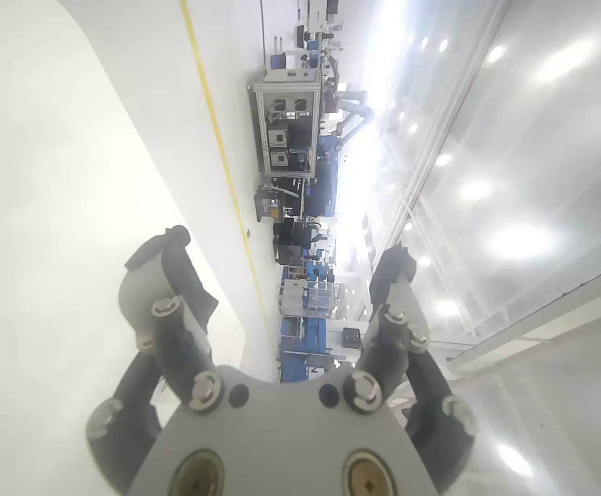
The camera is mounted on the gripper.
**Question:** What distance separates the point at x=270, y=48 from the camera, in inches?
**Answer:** The point at x=270, y=48 sits about 128.5 in away.

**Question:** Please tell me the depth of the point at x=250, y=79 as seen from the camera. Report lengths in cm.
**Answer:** Close to 263.4 cm.

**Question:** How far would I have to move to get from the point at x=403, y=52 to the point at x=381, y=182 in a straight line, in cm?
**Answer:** About 297.6 cm, straight-line.

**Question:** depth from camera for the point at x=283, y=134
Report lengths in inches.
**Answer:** That's 123.4 in.

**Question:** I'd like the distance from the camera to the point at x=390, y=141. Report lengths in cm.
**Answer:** I'd estimate 553.4 cm.

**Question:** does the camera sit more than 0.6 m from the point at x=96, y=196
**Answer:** nope

